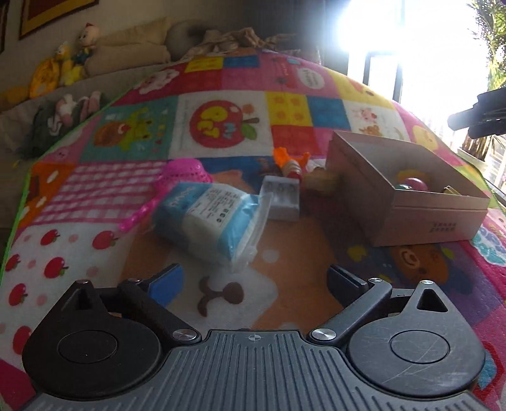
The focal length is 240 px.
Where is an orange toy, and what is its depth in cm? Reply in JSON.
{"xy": [290, 166], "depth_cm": 33.2}
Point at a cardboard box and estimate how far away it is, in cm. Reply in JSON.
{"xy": [391, 216], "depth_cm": 20.1}
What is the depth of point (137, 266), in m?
0.19
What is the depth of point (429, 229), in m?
0.21
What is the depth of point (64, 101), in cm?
59.3
